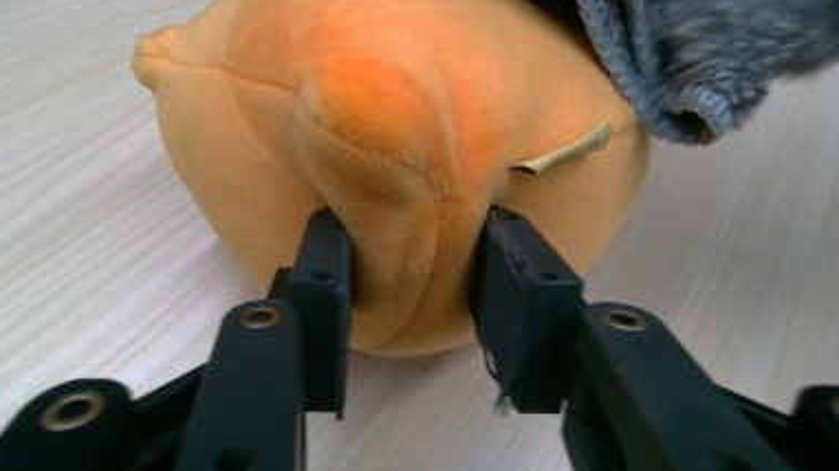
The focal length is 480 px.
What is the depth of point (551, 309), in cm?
7.2
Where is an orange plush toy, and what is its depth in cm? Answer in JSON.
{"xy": [373, 91], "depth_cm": 8.0}
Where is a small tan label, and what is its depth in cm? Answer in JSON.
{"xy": [591, 144], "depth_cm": 9.6}
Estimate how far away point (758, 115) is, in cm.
24.2
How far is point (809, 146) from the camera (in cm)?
22.7
